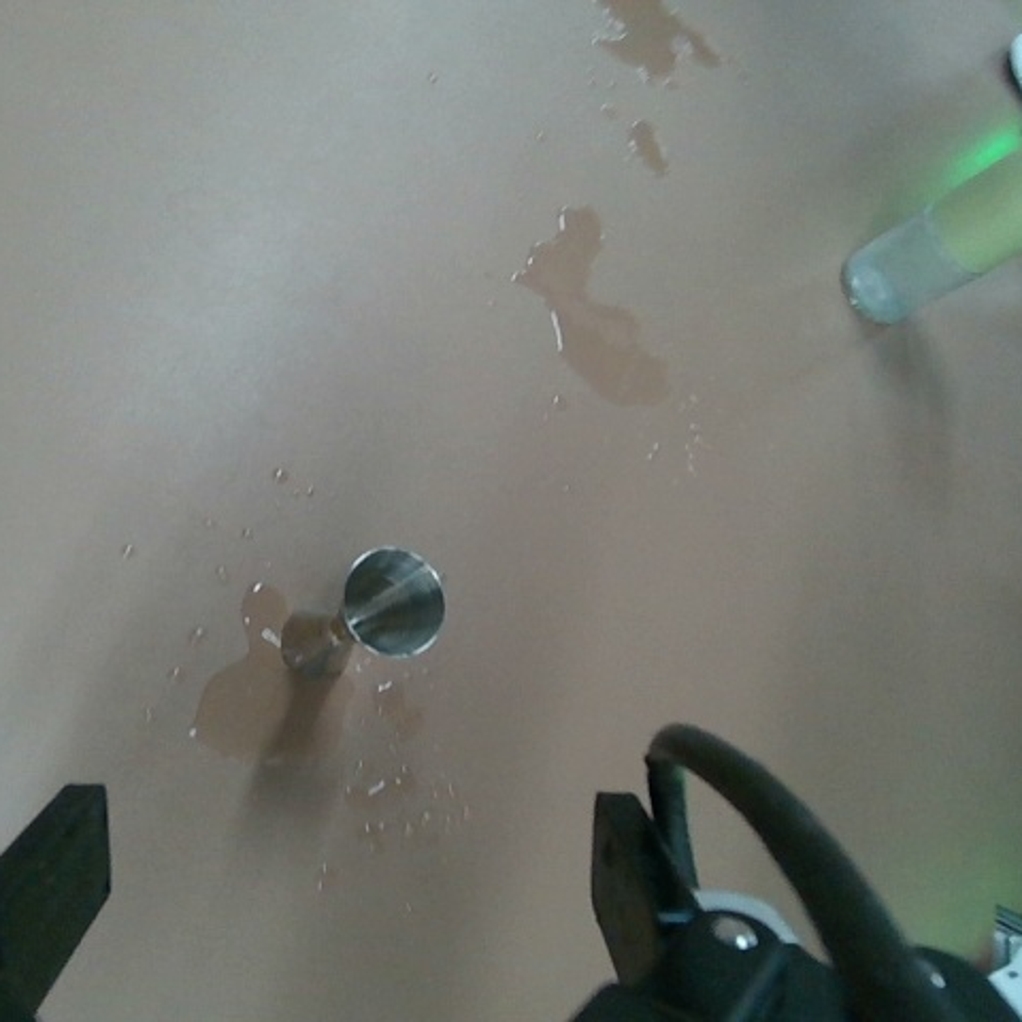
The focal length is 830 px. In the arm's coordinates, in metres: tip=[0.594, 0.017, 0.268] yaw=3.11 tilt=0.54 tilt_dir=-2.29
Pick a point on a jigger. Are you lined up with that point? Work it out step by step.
Jigger: at (388, 616)
Going straight down, the gripper lands at: (187, 812)
Gap right in the image ≈ 0.073 m
Gap up in the image ≈ 0.084 m
Image right, in the arm's axes = (cos(yaw), sin(yaw)) = (cos(3.11), sin(3.11)) = (-1.000, 0.032)
Image up, in the arm's axes = (-sin(yaw), cos(yaw)) = (-0.032, -1.000)
Move = gap right × image right + gap up × image up = 0.073 × (-1.000, 0.032) + 0.084 × (-0.032, -1.000) = (-0.076, -0.082) m
New position = tip + move = (0.594, 0.017) + (-0.076, -0.082) = (0.518, -0.065) m
Length of the move = √((-0.076)² + (-0.082)²) = 0.112 m
Lined up (within 0.02 m)? 0.112 ≥ 0.02, so no
